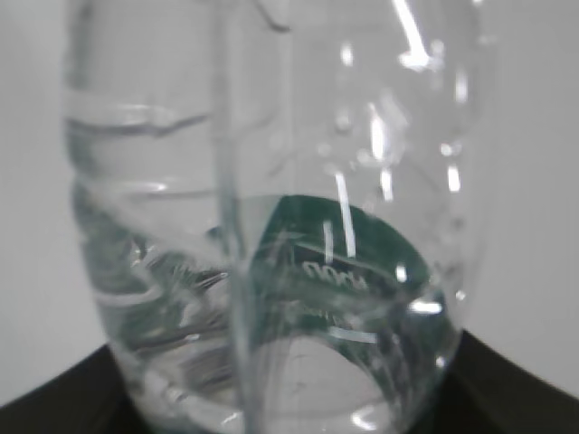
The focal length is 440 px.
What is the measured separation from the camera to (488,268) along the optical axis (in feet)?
0.901

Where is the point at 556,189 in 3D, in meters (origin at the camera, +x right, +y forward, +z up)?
(0.152, 0.256, 0.006)

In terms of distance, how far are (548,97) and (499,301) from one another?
12.4 centimetres

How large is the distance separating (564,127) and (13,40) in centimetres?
32.0

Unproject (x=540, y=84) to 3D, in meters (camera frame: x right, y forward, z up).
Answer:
(0.148, 0.265, 0.069)

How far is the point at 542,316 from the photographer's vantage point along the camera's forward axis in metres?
0.256

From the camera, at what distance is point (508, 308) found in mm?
266

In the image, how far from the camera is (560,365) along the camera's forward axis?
251 millimetres

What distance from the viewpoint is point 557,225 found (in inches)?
10.04

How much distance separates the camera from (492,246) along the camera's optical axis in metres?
0.275

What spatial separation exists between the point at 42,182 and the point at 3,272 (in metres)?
0.061

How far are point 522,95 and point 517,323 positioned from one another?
0.136 m

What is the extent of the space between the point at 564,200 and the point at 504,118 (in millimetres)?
60

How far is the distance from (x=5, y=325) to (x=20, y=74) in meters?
0.144

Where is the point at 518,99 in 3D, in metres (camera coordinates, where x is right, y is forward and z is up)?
(0.138, 0.272, 0.061)

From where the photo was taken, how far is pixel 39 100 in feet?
0.910

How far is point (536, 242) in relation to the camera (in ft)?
0.854

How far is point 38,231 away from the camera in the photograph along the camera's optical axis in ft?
0.889
